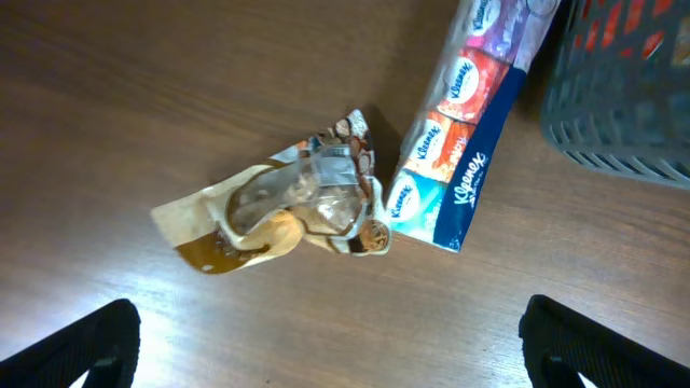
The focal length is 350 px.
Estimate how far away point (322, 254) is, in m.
0.364
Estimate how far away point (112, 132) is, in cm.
37.4
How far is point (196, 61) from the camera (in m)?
0.360
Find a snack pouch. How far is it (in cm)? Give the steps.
Pixel: (305, 195)
Opposite edges: (194, 266), (375, 179)
Span in the image = sqrt((375 - 194)^2 + (266 - 179)^2) = 201 px
True span ≈ 17.9 cm
Depth = focal length * true span / span in the image = 350 * 17.9 / 201 = 31.2 cm
